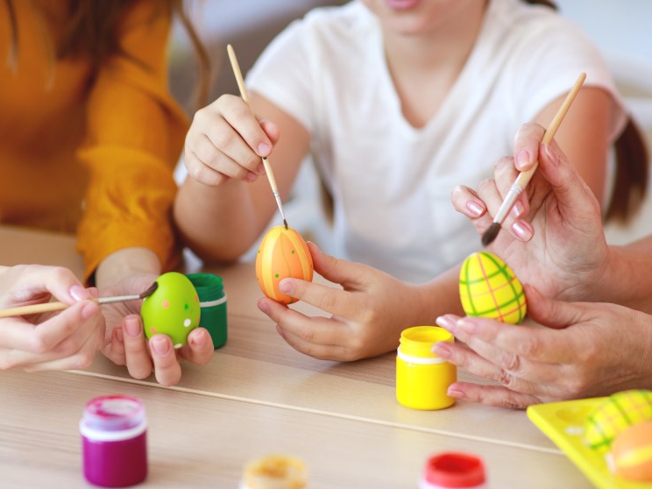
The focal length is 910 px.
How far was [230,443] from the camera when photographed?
0.84m

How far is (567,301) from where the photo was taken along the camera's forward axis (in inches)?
40.6

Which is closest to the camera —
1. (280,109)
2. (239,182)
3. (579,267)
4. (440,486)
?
(440,486)

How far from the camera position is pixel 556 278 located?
1.06 metres

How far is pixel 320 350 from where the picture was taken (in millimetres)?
1002

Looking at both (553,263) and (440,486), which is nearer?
(440,486)

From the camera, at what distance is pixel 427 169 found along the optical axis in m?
1.63

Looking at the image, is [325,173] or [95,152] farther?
[325,173]

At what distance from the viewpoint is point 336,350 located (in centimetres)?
100

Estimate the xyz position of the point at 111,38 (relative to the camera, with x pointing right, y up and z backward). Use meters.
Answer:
(-0.37, 0.35, -1.54)

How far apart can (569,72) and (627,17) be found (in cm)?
455

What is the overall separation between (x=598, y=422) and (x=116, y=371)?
1.70 feet

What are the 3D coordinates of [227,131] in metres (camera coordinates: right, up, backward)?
(-0.12, 0.14, -1.09)

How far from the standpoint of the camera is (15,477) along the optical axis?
2.56 feet

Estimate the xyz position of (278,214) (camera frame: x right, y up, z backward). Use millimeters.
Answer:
(-112, 71, -2123)

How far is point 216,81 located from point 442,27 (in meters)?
1.91

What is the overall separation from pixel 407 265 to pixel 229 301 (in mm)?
519

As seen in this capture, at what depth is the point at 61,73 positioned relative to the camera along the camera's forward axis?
1541mm

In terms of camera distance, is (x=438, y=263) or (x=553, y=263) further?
(x=438, y=263)

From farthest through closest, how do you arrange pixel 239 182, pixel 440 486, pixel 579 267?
pixel 239 182 > pixel 579 267 > pixel 440 486

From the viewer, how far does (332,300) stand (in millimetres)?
995

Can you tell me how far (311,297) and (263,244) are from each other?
100 mm

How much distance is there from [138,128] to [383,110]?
443 mm
